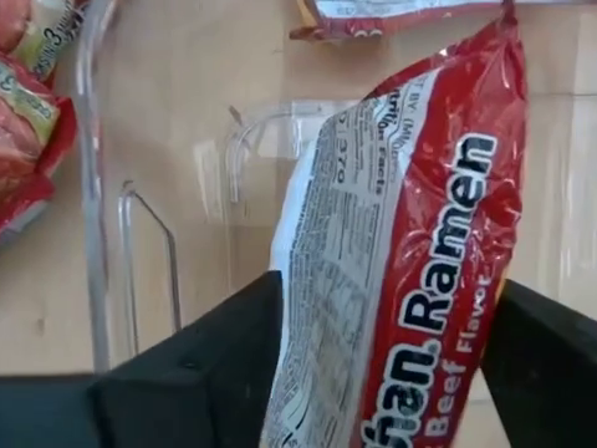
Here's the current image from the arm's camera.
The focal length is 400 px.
Depth-wise, the spot at 75,188 exceeds the spot at 314,234 by 68 mm.
Of the spot at 149,238 and the red beef packet at 419,249, the one sitting further away is the spot at 149,238.
The depth of the spot at 177,37 is 168 mm.
The red beef packet at 419,249 lies at a distance from the spot at 113,286 of about 142 mm.
In camera coordinates, the spot at 113,286 has a depth of 173 mm.
The spot at 217,368 sits 62 mm from the camera.
Straight-line distance, the spot at 149,238 to the spot at 81,220: 27 mm.
Measured in 3D, the distance from the spot at 177,37 to the spot at 217,368 is 149 mm.
